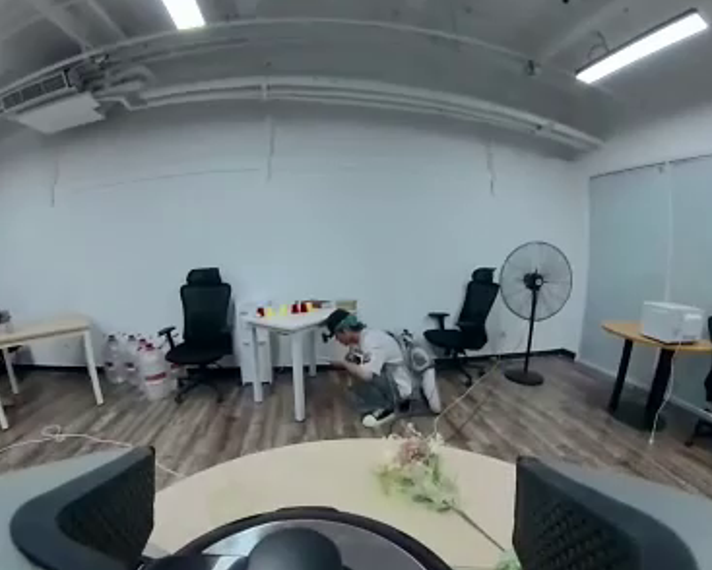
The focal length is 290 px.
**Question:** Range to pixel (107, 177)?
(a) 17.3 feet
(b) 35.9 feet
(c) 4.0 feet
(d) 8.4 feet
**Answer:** d

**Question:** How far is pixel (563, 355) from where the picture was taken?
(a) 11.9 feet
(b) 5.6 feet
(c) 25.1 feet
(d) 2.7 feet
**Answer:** a

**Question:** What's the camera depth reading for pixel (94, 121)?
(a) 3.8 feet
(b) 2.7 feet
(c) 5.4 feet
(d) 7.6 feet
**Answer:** d

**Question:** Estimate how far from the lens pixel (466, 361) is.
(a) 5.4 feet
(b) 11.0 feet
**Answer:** b

